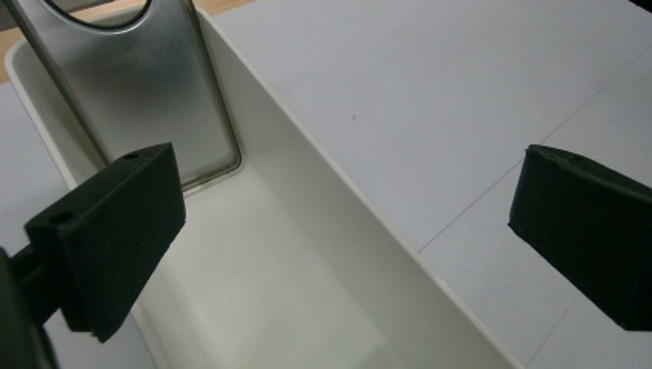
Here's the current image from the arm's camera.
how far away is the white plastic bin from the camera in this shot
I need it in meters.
roughly 0.216 metres
